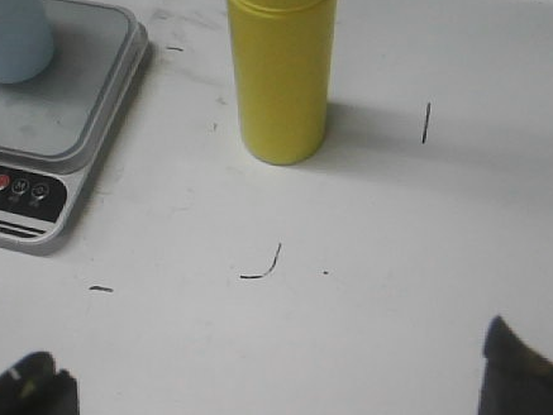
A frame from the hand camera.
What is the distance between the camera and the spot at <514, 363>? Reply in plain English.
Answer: About 10.1 centimetres from the camera.
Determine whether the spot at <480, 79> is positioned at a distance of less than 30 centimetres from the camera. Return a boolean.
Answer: false
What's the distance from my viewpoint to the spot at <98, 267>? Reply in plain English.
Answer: 40.5 centimetres, roughly.
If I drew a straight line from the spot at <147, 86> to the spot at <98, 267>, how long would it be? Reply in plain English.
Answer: Roughly 15.4 centimetres.
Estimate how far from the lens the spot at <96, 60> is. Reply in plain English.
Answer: 44.6 centimetres, roughly.
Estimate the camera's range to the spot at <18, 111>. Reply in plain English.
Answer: Approximately 42.6 centimetres.
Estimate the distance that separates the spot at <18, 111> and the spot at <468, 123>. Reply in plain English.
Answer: Roughly 31.8 centimetres in a straight line.
